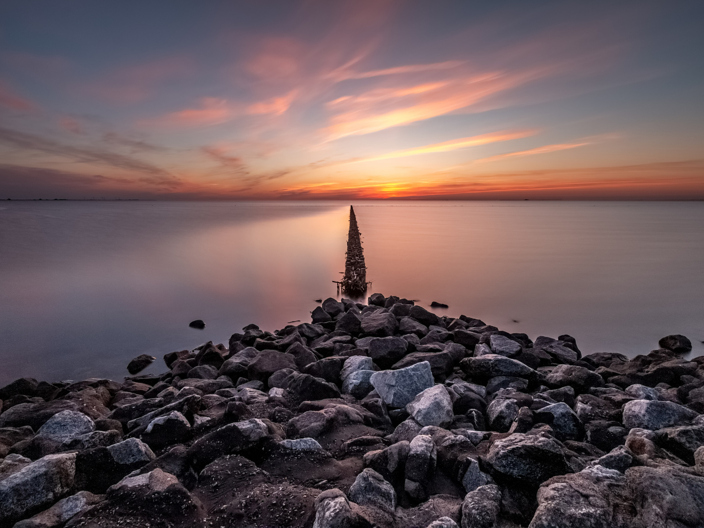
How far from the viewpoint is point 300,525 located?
270 cm

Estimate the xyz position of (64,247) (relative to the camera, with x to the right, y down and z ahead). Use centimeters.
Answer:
(-2204, -128, 2832)

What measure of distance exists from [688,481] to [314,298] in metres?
13.6

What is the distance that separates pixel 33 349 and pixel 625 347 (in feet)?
53.5

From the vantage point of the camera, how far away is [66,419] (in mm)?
4248

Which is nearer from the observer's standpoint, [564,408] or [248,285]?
[564,408]

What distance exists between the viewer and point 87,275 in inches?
739

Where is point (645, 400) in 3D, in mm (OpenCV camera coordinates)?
(3376, 1570, 4223)

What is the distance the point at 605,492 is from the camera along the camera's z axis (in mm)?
2628

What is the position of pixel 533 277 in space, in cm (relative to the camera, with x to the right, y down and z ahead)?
(940, 71, 1899)

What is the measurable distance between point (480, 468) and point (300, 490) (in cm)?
155

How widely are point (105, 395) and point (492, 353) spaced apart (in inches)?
266

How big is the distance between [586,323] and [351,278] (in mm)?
9604

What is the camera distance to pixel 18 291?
1594 centimetres

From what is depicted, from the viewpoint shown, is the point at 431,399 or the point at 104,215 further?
the point at 104,215

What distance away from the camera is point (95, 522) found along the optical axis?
2685 mm

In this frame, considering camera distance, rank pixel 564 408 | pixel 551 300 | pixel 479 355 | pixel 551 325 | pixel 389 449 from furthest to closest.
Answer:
pixel 551 300 → pixel 551 325 → pixel 479 355 → pixel 564 408 → pixel 389 449

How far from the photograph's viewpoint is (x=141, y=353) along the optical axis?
9.87 m

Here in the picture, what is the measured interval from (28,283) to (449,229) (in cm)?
4128

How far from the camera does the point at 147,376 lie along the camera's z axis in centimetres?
796

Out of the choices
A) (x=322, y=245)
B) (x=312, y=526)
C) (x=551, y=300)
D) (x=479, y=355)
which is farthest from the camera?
(x=322, y=245)

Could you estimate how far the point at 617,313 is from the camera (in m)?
13.3

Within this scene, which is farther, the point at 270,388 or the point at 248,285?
the point at 248,285
